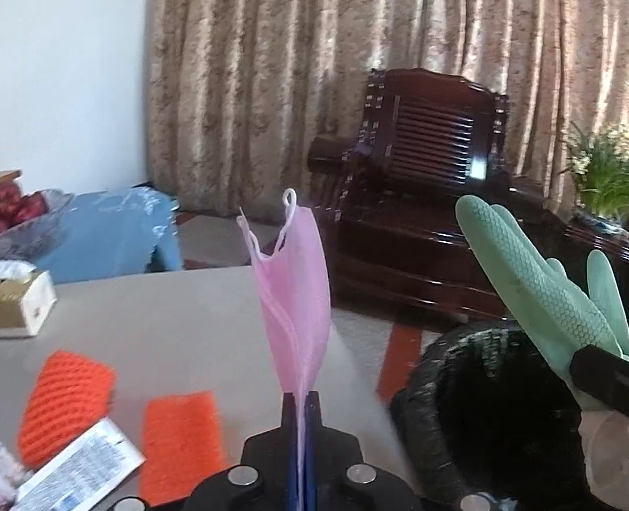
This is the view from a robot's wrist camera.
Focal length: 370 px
Input: At what distance from the camera does the white label wrapper seen at (78,468) appear in cm?
Output: approx. 19.1 centimetres
Input: Is the fruit bowl seen at (24,213) nearer to the camera than the dark wooden armchair seen at (424,213), or the other way round?
Output: the fruit bowl
Input: Give the depth of the table seen at (192,313) relative to the camera. (in cm)
Output: approx. 42.8 centimetres
Input: Quick one: the surface at (478,118) or the pink face mask seen at (295,295), which is farther out from the camera?
Output: the surface at (478,118)
Input: The table seen at (192,313) from the dark wooden armchair seen at (424,213), distance in cm?
Output: approx. 124.0 centimetres
Input: depth of the glove seen at (536,284)
(in cm)
Output: approx. 13.4 centimetres
Input: What depth would a depth sensor at the camera report for the surface at (591,237) in cm?
Output: approx. 114.4 centimetres
Input: Work out how far the tissue box seen at (9,308) is from the camera's viewpoint. (in cm)
Output: approx. 32.5 centimetres
